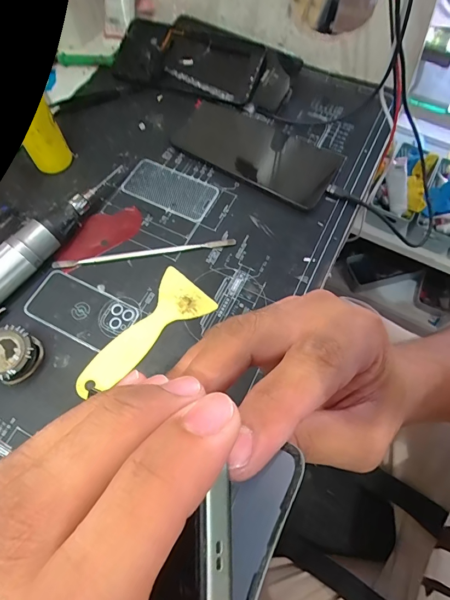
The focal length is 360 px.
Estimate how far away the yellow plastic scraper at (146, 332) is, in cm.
29.2
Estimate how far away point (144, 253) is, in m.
0.320
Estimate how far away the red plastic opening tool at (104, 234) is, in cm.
32.9
